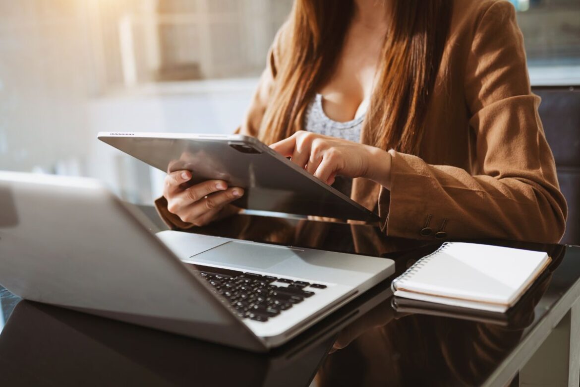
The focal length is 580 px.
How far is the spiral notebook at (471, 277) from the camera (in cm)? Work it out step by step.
Opposite edges: (392, 289), (551, 260)
Real size: about 15.9 cm
Apparent size = sqrt((551 - 392)^2 + (289 - 260)^2) = 162 px
Distance from the camera = focal length * real size / apparent size = 580 * 15.9 / 162 = 56.9 cm
